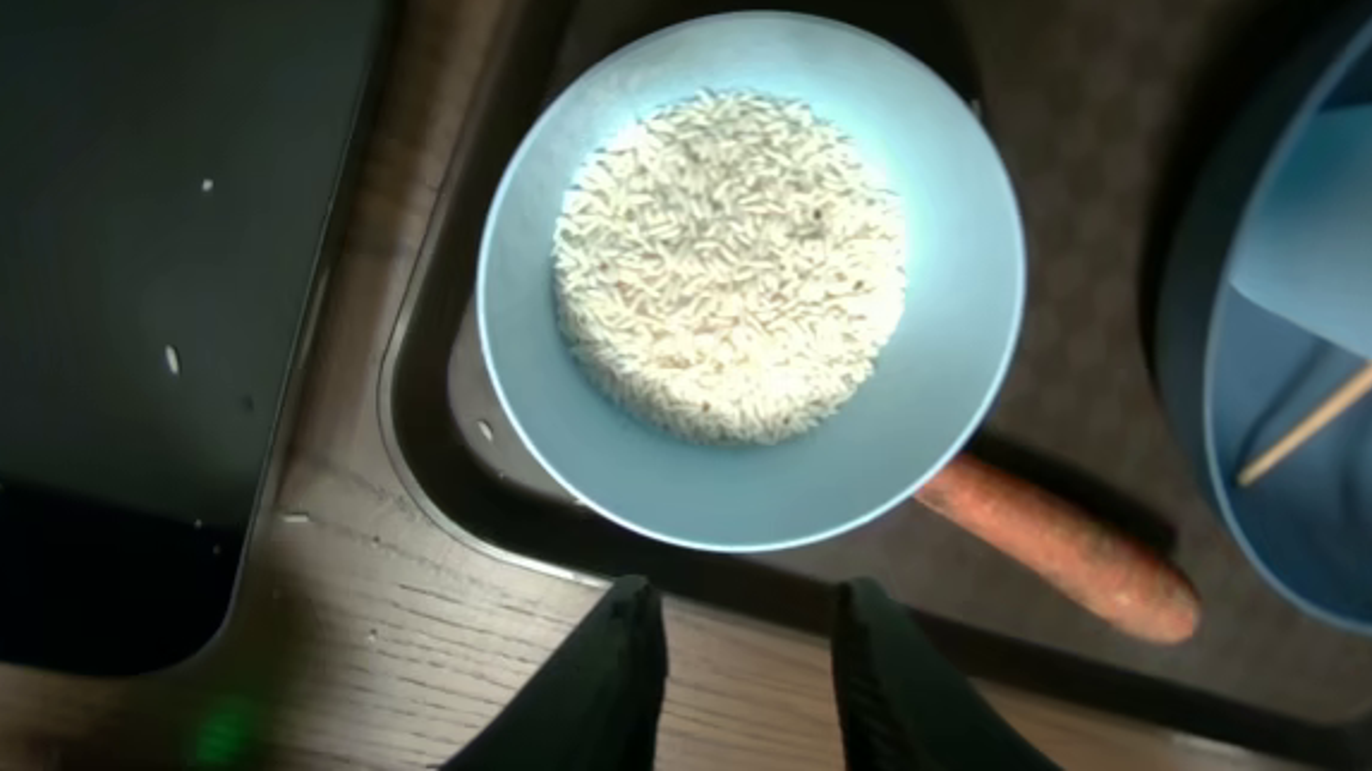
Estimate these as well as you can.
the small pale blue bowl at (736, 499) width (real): 12 cm
